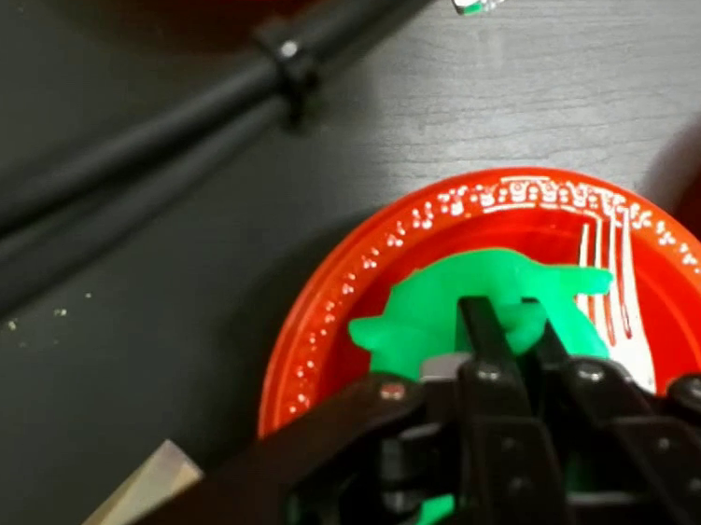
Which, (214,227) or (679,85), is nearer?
(214,227)

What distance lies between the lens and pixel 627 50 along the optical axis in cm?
28.4

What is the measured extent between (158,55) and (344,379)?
13.8 centimetres

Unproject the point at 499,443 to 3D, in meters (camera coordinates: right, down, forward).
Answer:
(0.022, 0.026, 0.098)

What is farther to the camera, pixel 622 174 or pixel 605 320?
pixel 622 174

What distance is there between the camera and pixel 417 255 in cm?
21.8

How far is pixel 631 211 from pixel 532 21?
0.102 metres

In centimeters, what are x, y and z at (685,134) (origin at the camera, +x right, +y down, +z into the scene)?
(14.2, -5.4, 28.6)

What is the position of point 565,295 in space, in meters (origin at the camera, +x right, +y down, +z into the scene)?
(0.053, 0.008, 0.167)

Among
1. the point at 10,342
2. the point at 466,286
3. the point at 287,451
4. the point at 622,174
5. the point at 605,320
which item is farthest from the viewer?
the point at 622,174

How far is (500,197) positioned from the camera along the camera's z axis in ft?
0.708

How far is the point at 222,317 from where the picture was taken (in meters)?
0.254

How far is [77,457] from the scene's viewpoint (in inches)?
9.62

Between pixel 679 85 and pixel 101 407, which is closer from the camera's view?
pixel 101 407

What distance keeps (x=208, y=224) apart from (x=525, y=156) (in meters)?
0.128

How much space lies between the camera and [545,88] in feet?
0.911

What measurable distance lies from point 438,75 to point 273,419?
0.148 metres

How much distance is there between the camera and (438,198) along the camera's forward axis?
216mm

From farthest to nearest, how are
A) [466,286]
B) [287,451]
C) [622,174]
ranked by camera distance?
[622,174] > [466,286] > [287,451]

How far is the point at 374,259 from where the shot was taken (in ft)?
0.710

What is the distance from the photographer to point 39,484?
24.2 centimetres

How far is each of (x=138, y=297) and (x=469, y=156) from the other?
0.137 meters

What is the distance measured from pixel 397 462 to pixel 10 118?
199mm
